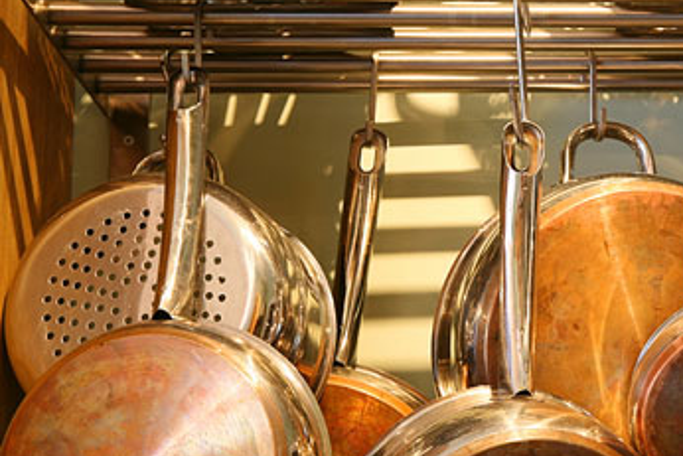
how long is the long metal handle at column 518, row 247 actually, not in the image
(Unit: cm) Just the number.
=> 17
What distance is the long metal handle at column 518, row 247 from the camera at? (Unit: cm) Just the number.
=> 123
